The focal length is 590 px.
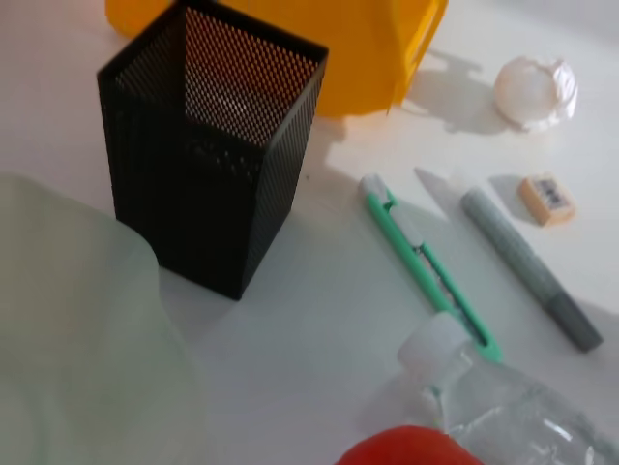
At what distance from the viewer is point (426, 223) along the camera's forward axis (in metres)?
0.361

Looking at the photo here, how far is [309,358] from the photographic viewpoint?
0.971ft

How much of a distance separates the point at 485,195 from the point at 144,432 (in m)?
0.240

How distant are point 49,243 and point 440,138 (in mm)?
263

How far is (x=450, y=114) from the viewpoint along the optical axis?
16.71 inches

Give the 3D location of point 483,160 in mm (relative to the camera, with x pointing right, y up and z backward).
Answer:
(122, 51, -402)

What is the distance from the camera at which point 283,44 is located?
0.885ft

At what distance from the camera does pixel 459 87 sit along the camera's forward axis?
1.458 feet

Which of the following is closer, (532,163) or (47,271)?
(47,271)

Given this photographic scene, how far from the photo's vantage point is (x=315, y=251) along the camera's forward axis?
1.100 feet

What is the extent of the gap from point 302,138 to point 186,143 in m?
0.068

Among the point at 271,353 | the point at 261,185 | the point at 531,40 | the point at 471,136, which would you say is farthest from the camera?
the point at 531,40

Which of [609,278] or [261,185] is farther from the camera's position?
[609,278]

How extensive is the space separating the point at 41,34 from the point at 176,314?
0.231 metres

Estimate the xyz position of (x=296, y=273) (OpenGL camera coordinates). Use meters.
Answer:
(-0.003, -0.021, -0.325)

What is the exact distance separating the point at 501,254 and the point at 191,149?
20.6 centimetres

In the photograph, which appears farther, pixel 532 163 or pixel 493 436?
pixel 532 163

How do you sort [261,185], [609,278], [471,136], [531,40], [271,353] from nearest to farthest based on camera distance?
[261,185] → [271,353] → [609,278] → [471,136] → [531,40]

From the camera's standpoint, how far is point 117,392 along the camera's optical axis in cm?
25.2

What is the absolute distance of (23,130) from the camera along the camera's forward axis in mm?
351

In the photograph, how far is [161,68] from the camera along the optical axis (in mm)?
272

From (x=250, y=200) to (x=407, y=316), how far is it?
0.123 m

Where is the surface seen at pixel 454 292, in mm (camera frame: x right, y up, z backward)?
(84, -32, -327)
